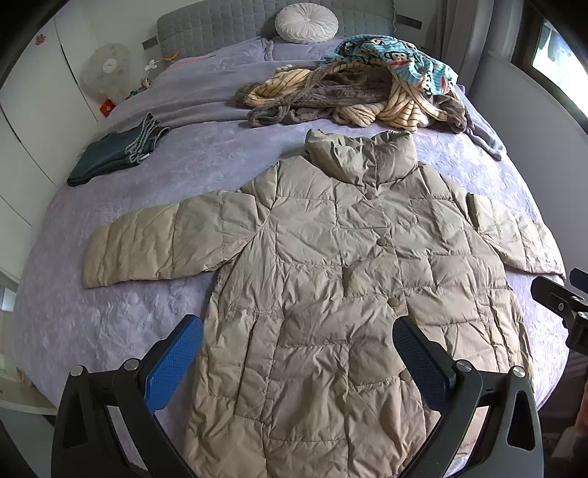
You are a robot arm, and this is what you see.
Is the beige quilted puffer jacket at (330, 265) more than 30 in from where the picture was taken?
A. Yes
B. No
B.
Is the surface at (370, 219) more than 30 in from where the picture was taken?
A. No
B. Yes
A.
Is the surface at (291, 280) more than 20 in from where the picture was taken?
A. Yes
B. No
B.
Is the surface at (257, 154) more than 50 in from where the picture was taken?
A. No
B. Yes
A.
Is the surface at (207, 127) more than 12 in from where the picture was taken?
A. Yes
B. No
A.
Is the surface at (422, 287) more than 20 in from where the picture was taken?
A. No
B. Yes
A.
